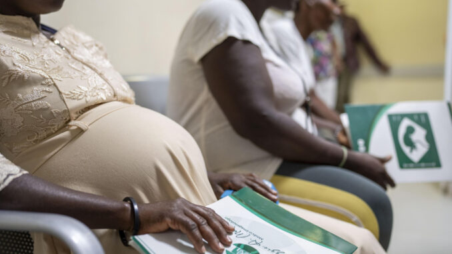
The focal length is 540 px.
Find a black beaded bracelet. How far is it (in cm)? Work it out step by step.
Position in the image: (135, 221)
Edge pixels: (127, 245), (134, 199)
Size in the image = sqrt((134 - 127)^2 + (245 - 199)^2) = 47 px
True size: about 7.0 cm
Depth = focal length * true size / size in the image = 540 * 7.0 / 47 = 80.4 cm
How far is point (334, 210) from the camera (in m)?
1.153
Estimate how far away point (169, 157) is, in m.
0.909
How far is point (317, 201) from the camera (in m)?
1.166
